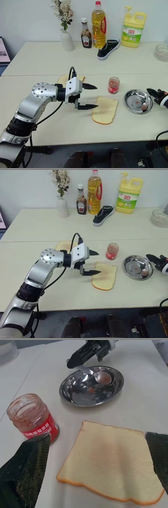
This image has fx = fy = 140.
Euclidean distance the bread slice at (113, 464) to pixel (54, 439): 112 millimeters
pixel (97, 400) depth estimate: 279 millimeters
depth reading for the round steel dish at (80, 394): 306 millimeters
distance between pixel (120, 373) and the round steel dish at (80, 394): 99 millimeters
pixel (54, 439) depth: 245 millimeters
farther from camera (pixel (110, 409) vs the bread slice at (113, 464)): pixel (110, 409)
